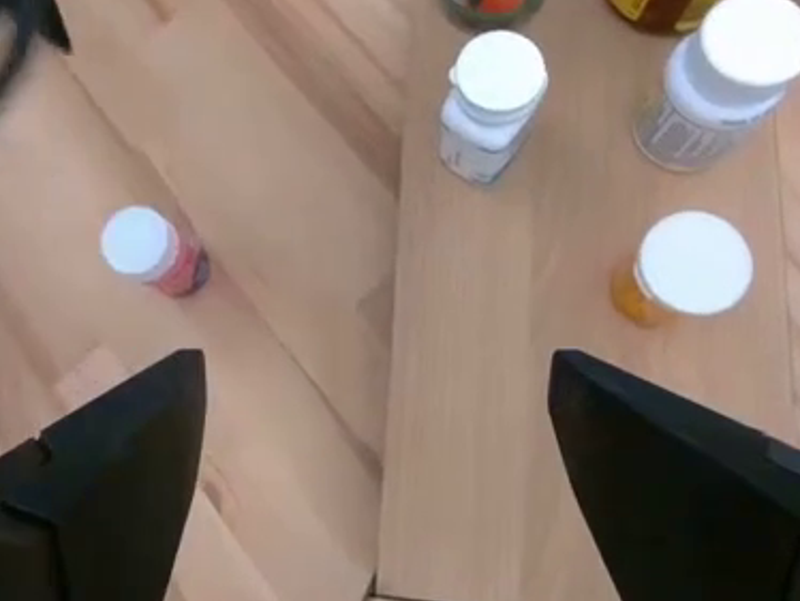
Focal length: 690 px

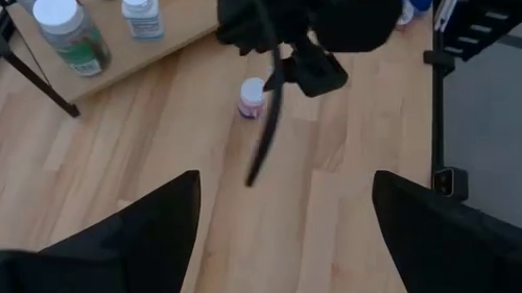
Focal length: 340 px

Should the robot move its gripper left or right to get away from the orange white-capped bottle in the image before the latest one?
right
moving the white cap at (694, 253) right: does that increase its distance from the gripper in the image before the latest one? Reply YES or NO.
YES
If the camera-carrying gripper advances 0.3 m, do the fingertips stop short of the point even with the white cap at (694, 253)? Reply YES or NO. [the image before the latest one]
NO
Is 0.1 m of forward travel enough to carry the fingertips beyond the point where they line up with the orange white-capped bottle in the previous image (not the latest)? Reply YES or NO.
NO
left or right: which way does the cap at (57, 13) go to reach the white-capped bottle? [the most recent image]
right
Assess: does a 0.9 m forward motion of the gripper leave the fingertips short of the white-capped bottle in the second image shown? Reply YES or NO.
NO
